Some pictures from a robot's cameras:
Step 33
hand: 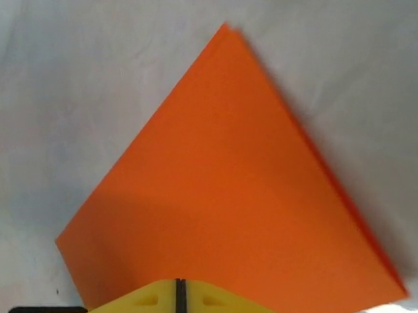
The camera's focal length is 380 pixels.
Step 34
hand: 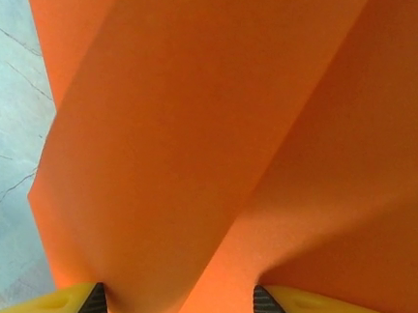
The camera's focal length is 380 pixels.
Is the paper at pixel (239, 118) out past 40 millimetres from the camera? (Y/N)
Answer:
Y
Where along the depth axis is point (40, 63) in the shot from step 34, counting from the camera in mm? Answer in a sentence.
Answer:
I'd estimate 91 millimetres.
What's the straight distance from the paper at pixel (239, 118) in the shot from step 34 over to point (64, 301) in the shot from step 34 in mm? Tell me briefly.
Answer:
About 53 millimetres, straight-line.
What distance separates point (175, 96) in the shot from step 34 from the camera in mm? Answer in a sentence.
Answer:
Its depth is about 73 millimetres.
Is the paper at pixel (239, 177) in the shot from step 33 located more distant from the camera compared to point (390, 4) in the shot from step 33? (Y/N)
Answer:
Y
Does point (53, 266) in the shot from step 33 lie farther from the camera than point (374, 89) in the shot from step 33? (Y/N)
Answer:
Y
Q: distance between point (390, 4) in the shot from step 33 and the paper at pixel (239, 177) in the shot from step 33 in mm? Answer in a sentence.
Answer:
It's about 69 millimetres.
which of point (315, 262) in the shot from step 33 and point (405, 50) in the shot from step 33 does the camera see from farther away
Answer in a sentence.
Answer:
I think point (315, 262) in the shot from step 33.
